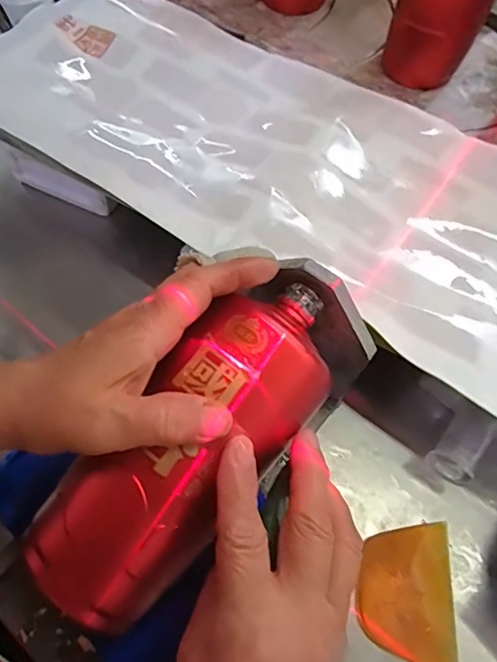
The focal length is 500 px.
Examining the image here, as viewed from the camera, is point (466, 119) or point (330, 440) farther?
point (466, 119)

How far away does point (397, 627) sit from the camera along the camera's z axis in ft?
1.056

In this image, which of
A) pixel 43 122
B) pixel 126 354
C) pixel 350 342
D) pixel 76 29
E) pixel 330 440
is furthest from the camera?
pixel 76 29

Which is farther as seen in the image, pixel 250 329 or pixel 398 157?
pixel 398 157

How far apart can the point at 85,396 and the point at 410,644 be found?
26.0 cm

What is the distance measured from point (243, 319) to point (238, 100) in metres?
0.278

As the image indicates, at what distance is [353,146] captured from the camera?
1.387 feet

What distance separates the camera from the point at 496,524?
0.364 metres

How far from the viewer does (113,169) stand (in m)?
0.394

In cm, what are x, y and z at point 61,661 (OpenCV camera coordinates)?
(-10.7, 18.8, 28.0)

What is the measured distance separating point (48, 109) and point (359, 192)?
0.281 m

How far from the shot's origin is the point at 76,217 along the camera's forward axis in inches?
18.09

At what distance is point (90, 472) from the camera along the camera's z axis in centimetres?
24.2

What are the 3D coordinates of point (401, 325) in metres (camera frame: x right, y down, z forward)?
(0.104, -0.004, 0.351)

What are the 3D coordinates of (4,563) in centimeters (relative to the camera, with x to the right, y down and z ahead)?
(-14.3, 13.5, 28.2)

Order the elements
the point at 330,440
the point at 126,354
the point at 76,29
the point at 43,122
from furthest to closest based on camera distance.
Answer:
the point at 76,29 → the point at 43,122 → the point at 330,440 → the point at 126,354

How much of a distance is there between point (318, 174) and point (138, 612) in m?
0.330

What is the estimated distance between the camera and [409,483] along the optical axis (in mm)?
365

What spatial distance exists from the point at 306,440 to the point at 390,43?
0.434 m

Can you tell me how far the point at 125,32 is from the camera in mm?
479

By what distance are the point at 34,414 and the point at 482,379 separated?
0.271 meters

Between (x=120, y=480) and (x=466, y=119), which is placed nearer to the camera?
(x=120, y=480)

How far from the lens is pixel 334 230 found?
0.390 meters
